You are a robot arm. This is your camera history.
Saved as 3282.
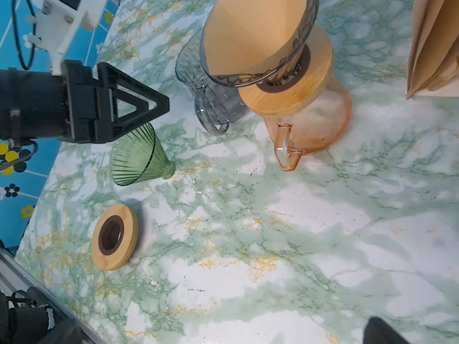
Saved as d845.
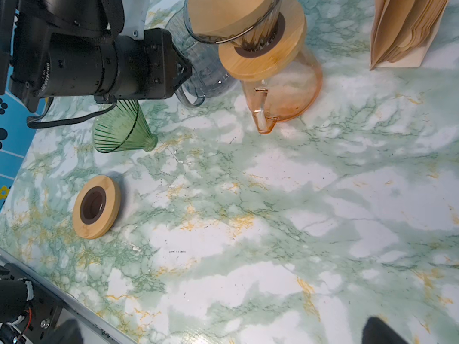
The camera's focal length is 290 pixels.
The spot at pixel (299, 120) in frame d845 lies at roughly 37.2 centimetres from the camera.
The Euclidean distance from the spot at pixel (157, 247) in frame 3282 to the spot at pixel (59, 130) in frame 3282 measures 23.4 centimetres.
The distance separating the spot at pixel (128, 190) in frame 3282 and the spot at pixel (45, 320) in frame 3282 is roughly 24.3 centimetres.
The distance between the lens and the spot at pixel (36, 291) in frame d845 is 48.7 centimetres.
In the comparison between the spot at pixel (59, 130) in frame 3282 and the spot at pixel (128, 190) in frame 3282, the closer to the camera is the spot at pixel (59, 130) in frame 3282.
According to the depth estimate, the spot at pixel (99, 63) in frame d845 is 25.6 centimetres from the camera.
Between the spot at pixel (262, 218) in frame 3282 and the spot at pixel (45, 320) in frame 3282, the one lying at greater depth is the spot at pixel (45, 320) in frame 3282.
